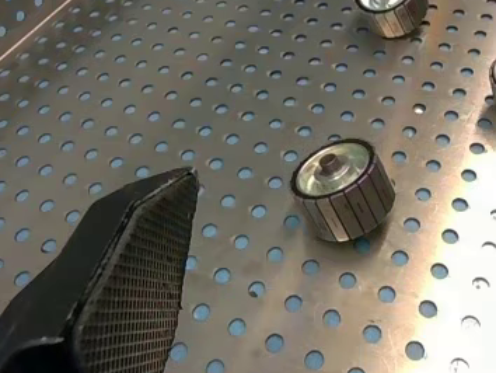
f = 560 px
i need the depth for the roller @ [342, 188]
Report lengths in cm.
20.9 cm.
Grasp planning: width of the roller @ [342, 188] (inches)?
1.4 in.
